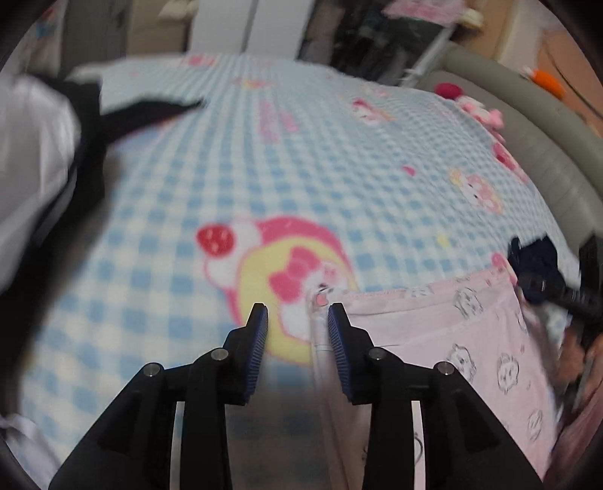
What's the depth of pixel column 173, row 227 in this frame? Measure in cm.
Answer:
12.2 cm
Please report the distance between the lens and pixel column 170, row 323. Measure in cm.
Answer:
9.2 cm
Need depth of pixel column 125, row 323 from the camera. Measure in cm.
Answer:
8.5 cm
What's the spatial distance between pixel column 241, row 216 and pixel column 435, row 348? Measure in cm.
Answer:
14.1 cm
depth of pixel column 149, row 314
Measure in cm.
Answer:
9.1 cm
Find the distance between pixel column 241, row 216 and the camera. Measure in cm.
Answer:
13.7 cm
